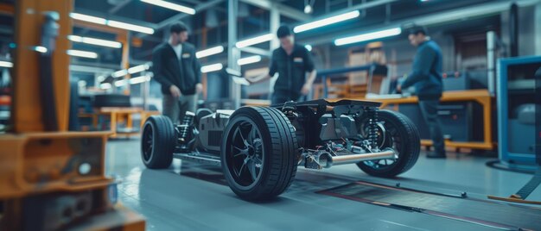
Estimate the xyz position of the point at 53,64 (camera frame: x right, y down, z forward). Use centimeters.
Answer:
(-76, -18, 109)

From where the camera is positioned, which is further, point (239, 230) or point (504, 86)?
point (504, 86)

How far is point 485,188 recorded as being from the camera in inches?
102

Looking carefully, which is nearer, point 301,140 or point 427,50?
point 301,140

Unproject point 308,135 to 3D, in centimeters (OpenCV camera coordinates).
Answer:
(30, 16, 245)

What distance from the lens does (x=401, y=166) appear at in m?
2.80

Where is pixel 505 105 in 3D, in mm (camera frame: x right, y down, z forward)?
(3031, -128, 4000)

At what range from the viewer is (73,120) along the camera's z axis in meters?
1.22

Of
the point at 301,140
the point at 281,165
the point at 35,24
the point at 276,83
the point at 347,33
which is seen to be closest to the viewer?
the point at 35,24

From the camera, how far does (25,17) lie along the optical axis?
3.43 ft

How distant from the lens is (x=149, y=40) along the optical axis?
17.1 meters

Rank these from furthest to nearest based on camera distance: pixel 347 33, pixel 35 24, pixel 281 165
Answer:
pixel 347 33 > pixel 281 165 > pixel 35 24

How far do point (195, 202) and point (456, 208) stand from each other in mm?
1681

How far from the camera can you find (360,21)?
11.3m

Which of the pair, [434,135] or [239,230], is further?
[434,135]

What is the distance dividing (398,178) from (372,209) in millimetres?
1147

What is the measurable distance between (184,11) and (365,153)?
6.84 meters

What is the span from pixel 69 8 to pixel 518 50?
9641 mm

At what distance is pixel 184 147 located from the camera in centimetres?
337

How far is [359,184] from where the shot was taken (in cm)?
265

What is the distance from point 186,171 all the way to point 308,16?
30.2 feet

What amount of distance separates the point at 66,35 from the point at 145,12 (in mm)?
12596

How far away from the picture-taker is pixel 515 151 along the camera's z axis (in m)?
3.92
